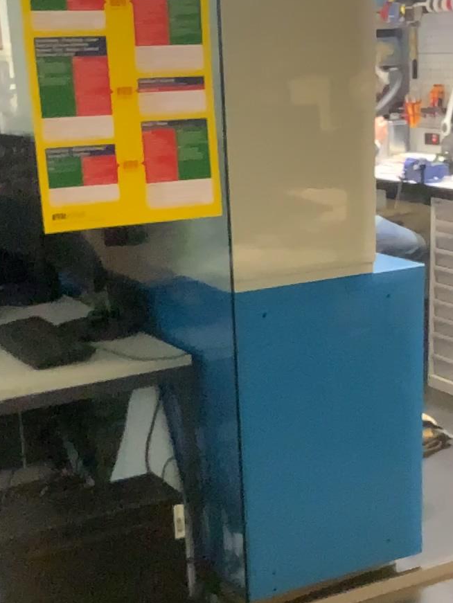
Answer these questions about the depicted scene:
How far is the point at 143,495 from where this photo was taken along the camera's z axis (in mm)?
2770

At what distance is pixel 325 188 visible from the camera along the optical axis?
2789 millimetres

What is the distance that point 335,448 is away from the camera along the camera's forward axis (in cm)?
296

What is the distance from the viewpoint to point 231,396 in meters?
2.84

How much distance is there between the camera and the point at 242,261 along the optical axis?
275 cm

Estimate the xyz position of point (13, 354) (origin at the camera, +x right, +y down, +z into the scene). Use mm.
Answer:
(-570, 144, 3012)

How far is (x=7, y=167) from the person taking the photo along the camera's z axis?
241cm

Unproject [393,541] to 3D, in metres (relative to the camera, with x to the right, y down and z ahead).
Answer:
(0.47, 0.68, 3.11)

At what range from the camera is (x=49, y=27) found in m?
2.38

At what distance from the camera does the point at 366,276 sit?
292 centimetres

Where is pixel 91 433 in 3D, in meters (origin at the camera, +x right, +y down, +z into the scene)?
(-0.49, 0.48, 4.06)

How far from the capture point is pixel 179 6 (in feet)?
8.26
